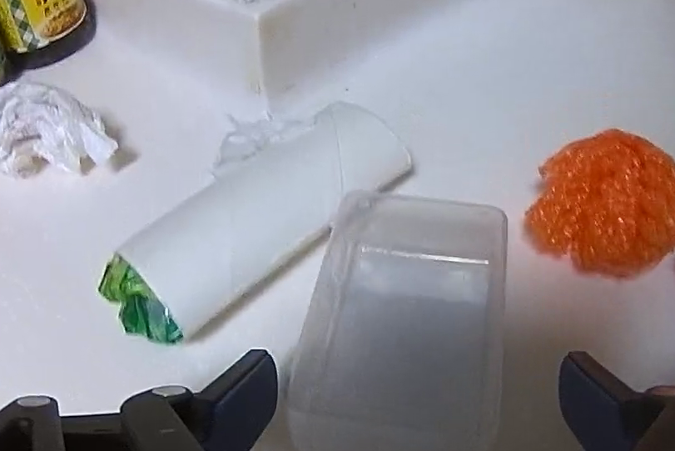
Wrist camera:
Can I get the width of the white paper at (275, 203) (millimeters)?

38 millimeters

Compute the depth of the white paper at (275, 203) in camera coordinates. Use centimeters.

21.0 centimeters

